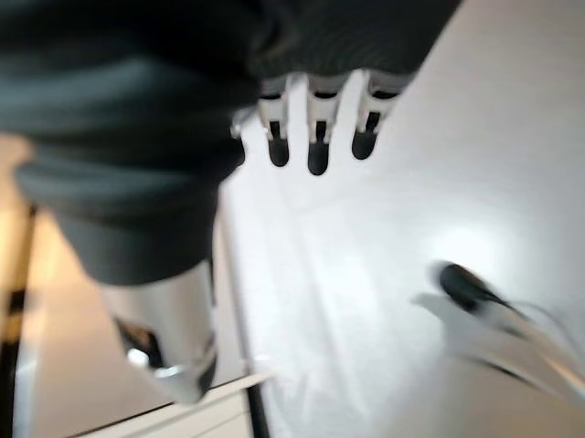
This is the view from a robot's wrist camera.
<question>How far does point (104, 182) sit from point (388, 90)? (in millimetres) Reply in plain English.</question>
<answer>Looks like 130 mm.</answer>
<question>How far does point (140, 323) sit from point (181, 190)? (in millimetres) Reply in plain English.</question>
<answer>Looks like 68 mm.</answer>
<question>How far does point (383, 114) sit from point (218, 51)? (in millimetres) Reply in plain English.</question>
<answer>Looks like 115 mm.</answer>
